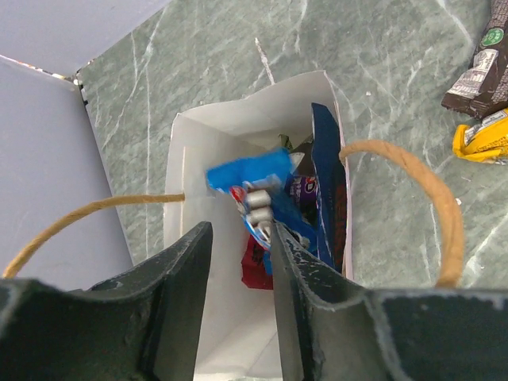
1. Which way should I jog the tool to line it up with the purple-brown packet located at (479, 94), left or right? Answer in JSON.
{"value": "right"}
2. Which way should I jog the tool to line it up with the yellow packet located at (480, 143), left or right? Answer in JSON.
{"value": "right"}
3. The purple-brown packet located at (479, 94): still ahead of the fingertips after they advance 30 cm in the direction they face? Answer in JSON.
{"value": false}
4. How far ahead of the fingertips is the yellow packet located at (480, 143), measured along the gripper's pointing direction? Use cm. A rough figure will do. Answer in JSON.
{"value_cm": 13}
